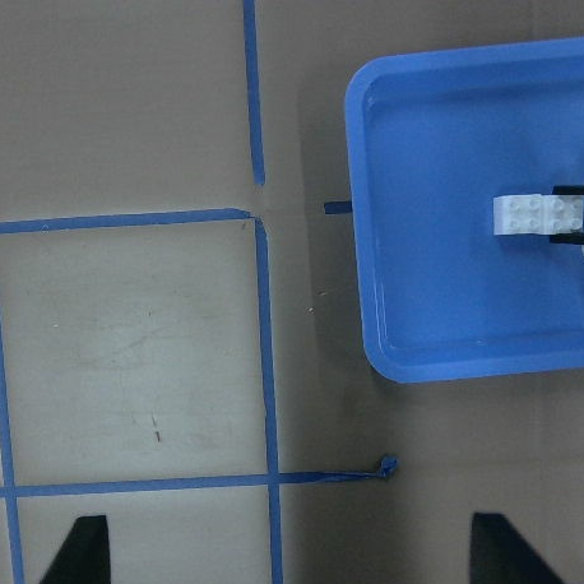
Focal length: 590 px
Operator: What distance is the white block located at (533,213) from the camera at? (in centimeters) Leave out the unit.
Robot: 49.1
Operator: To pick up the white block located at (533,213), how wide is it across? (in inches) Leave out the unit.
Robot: 1.3
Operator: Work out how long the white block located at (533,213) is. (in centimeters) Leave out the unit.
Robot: 7.1
